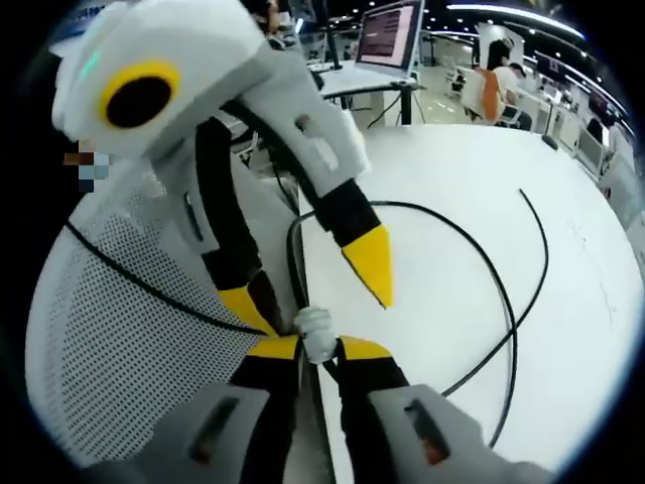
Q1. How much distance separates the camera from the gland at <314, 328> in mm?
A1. 111

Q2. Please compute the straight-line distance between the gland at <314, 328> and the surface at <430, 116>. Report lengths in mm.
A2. 3310

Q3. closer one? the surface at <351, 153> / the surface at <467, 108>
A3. surface at <351, 153>

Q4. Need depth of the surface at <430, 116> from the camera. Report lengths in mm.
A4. 2356

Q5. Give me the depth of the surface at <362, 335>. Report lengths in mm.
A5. 210

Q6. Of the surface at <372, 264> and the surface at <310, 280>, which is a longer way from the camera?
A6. surface at <310, 280>

